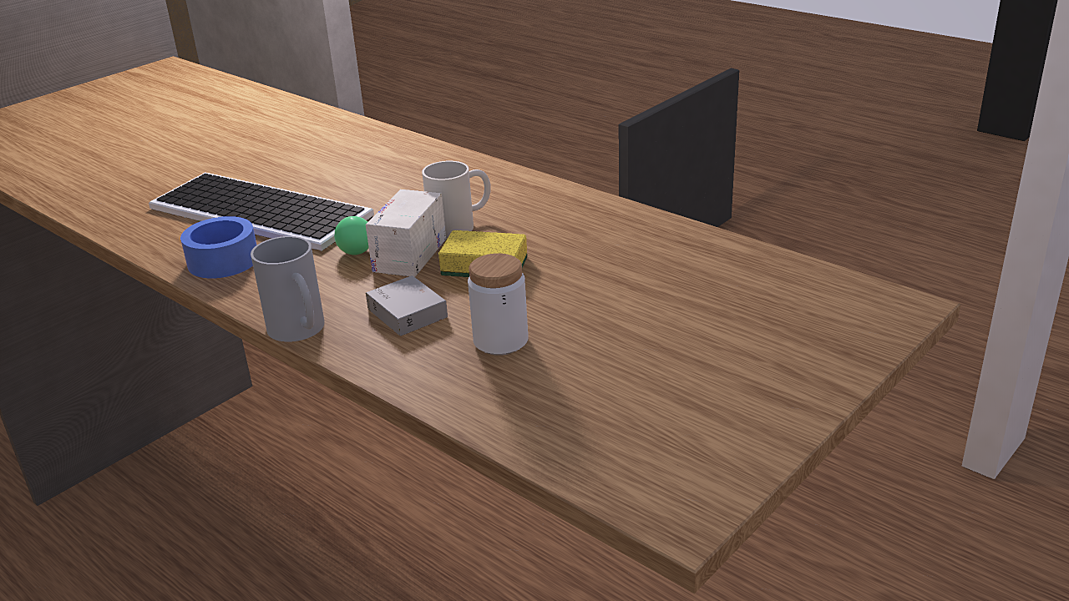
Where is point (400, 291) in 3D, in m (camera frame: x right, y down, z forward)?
(-0.178, -0.012, 1.397)

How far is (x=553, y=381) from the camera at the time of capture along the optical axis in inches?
49.23

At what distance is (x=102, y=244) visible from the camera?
1.62 m

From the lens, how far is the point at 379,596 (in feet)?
7.34

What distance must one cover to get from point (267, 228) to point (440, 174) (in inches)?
10.92

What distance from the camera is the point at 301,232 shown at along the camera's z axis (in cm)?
158.5

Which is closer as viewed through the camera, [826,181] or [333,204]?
[333,204]

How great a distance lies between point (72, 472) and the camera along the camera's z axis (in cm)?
258.3

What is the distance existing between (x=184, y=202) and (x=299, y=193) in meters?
0.18

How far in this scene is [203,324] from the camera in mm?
2741

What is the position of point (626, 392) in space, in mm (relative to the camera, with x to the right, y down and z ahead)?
(107, 107, 1223)

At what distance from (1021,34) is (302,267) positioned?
3.54m

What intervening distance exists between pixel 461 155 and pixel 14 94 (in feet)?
3.38

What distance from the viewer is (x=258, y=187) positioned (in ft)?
5.69

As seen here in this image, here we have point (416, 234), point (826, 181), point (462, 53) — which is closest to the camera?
point (416, 234)

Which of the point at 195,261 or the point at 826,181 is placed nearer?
the point at 195,261

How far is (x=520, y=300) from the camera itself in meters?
1.27
